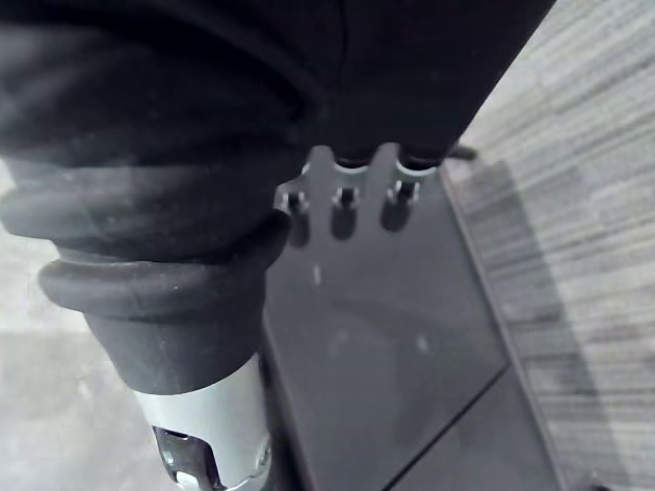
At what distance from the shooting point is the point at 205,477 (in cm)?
7.3

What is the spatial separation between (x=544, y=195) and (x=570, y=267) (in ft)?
0.45

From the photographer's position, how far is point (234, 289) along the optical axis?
6.0 centimetres

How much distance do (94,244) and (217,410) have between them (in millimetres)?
43

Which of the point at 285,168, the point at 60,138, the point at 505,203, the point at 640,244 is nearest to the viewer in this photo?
the point at 60,138

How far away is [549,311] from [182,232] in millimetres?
721

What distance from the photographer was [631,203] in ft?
1.63

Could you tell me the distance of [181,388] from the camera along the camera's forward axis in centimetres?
6.3

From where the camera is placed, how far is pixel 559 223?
57.1 cm

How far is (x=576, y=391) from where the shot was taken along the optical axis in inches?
23.33

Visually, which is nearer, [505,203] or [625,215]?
[625,215]

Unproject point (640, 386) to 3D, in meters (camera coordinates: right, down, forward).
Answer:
(0.520, 0.234, 0.521)

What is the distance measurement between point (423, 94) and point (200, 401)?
8.2cm

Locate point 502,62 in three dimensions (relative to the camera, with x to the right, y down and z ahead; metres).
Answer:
(0.038, -0.039, 0.070)

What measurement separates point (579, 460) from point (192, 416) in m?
0.84

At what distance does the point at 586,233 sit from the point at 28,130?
69.4 cm

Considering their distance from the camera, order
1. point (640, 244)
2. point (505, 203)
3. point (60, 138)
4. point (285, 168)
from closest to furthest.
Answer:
1. point (60, 138)
2. point (285, 168)
3. point (640, 244)
4. point (505, 203)

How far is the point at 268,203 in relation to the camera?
2.53 inches

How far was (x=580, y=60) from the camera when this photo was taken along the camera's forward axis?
51.3 centimetres

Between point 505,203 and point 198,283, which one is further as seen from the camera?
point 505,203

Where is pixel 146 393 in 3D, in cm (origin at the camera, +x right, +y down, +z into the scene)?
(-3.8, 3.1, 6.4)

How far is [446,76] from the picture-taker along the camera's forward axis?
0.220 ft

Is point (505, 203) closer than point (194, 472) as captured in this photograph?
No
